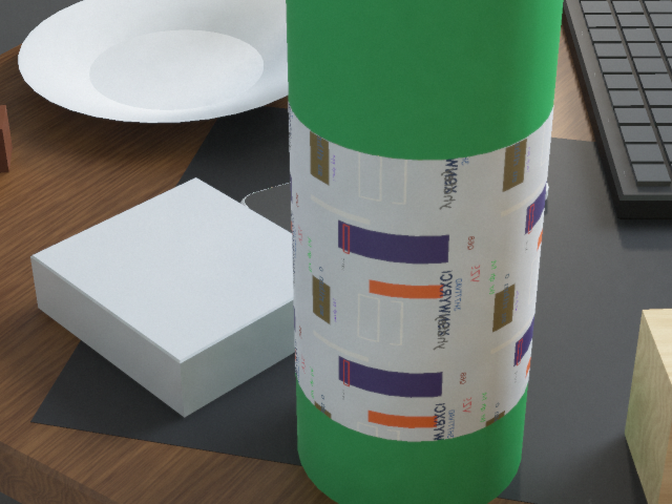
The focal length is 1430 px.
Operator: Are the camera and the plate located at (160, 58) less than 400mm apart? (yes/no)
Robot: no
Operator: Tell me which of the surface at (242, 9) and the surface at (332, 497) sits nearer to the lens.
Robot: surface at (332, 497)
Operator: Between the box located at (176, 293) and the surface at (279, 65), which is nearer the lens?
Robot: box located at (176, 293)
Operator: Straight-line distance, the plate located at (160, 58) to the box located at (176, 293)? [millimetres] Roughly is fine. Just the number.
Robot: 271
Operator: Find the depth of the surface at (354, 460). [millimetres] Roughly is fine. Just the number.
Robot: 518
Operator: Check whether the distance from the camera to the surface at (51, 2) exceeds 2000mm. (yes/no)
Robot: no
